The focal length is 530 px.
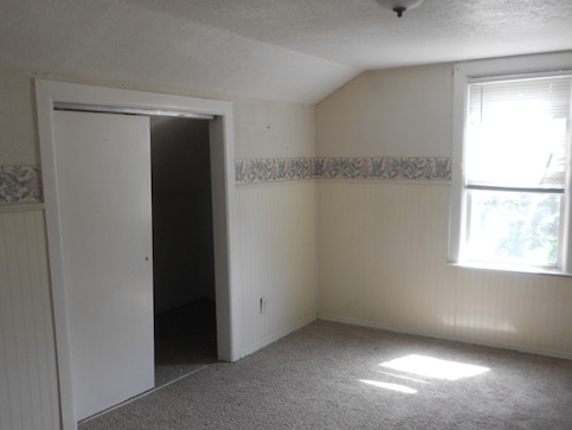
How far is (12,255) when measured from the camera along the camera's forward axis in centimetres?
258

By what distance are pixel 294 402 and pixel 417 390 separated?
2.60ft

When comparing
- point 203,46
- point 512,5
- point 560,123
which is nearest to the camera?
point 512,5

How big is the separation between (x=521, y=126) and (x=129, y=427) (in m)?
3.24

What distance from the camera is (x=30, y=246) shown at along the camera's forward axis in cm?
265

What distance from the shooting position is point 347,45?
3354 mm

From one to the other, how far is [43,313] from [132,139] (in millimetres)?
1107

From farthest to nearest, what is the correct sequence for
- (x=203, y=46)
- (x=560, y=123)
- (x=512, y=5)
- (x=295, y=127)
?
(x=295, y=127)
(x=560, y=123)
(x=203, y=46)
(x=512, y=5)

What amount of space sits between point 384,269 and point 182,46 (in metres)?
2.42

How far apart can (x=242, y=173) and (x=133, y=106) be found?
0.97 meters

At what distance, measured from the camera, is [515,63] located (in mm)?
3680

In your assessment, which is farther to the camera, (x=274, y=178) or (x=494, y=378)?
(x=274, y=178)

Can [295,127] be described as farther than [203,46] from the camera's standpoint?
Yes

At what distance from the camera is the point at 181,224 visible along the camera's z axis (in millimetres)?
5327

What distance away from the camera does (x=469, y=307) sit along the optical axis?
4.03m

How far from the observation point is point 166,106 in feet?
10.8

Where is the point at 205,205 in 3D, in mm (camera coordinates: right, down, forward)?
(-799, -92, 5391)

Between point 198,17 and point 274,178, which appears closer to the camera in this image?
point 198,17

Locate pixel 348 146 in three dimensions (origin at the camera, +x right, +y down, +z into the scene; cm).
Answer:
(53, -58, 448)

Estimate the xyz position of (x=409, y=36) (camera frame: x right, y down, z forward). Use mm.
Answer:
(717, -1037, 3096)

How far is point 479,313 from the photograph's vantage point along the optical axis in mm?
3996

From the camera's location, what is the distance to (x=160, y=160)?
177 inches

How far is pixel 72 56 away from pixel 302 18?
113 centimetres
